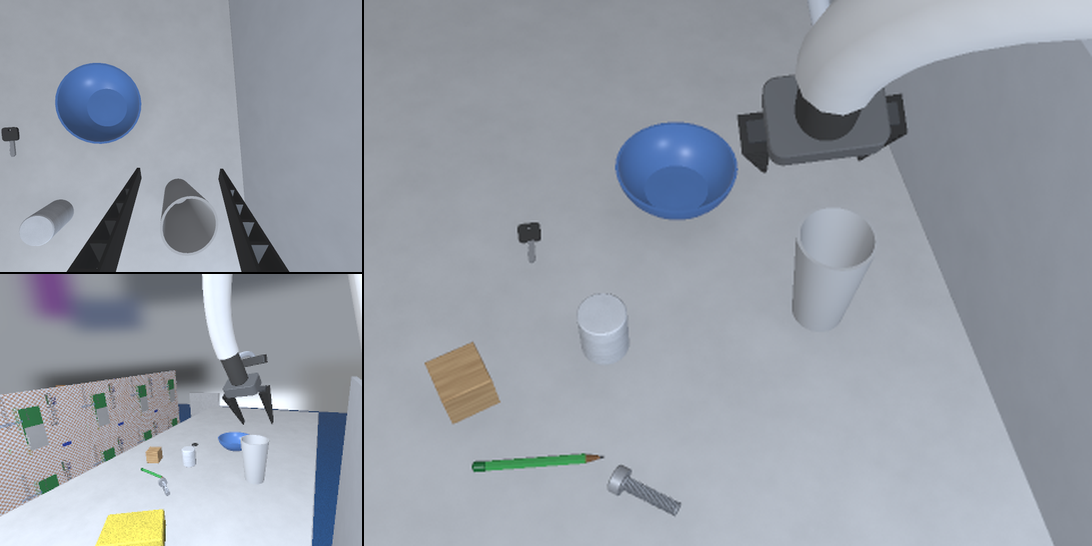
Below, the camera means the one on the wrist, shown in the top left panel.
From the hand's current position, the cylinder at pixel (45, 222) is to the left.
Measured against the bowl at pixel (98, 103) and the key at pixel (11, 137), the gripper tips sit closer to the bowl.
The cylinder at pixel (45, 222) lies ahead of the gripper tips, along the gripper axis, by 9 millimeters.
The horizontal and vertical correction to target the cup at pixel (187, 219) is 10 millimeters to the right and 120 millimeters down.
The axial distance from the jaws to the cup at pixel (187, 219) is 29 millimeters.
